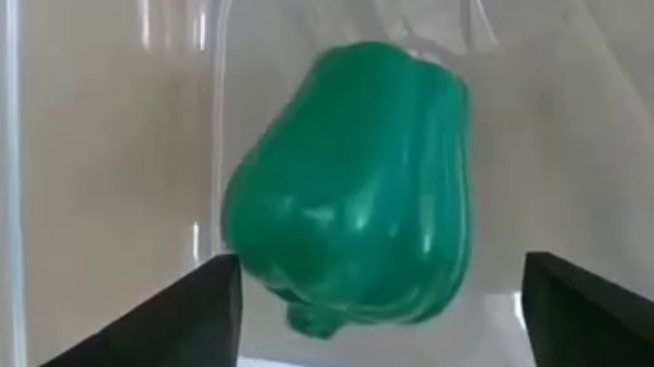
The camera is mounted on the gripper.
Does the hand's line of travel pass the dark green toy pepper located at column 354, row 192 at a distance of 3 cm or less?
Yes
